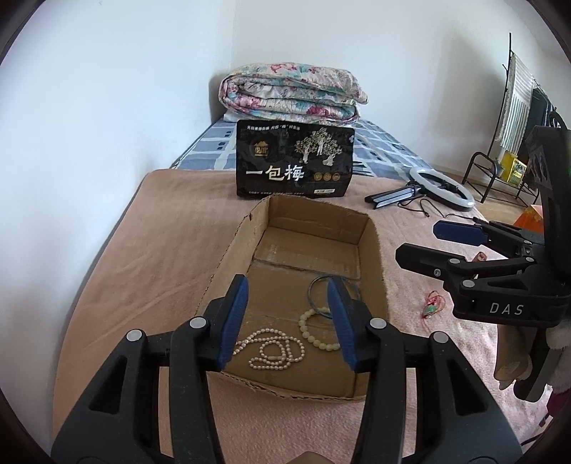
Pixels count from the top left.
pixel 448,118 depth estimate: 138.8 cm
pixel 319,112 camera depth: 98.7 cm
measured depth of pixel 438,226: 17.8 cm
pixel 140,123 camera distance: 38.2 cm
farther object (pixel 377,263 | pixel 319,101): Pixel 319,101
